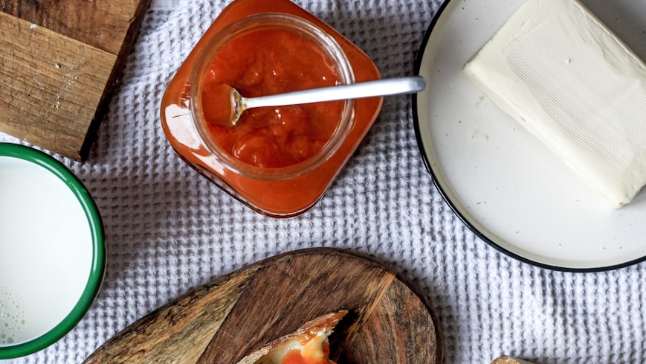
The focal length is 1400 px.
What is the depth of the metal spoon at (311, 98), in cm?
65.3
